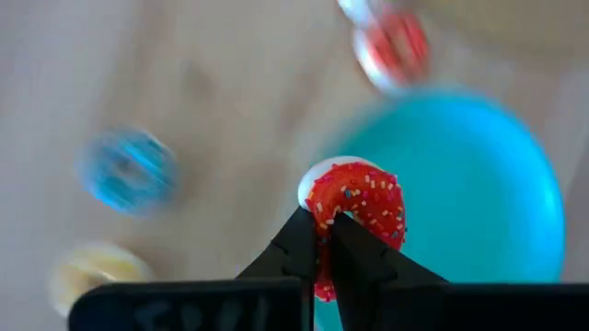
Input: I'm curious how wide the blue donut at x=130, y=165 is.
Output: 2.3 inches.
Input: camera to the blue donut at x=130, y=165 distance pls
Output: 7.3 inches.
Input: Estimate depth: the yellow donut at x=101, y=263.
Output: 7.3 inches.
